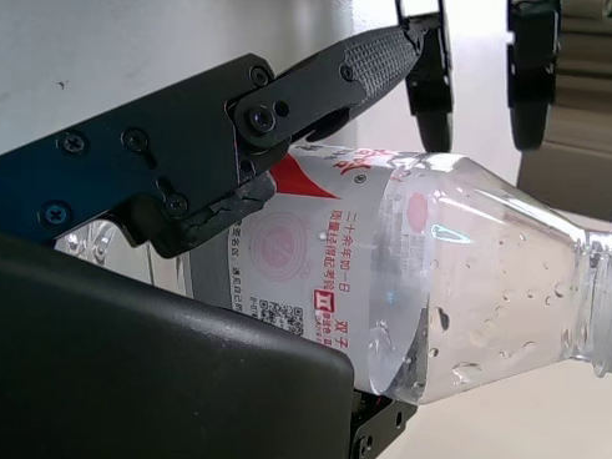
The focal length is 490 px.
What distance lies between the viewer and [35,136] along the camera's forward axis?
147 millimetres

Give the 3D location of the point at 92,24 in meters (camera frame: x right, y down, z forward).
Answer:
(-0.066, -0.063, 0.152)

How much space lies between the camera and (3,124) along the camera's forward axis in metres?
0.139

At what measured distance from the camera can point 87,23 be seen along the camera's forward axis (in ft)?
0.493

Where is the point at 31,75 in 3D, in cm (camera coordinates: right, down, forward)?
(-7.9, -4.4, 14.2)

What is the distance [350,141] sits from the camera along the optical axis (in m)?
0.297

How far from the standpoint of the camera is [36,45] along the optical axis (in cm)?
14.1

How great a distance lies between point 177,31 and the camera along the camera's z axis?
6.98 inches

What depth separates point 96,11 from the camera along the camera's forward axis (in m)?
0.152

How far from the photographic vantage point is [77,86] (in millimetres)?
154

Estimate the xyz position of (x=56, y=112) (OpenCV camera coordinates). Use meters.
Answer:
(-0.076, -0.035, 0.151)

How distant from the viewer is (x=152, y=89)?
17.6cm
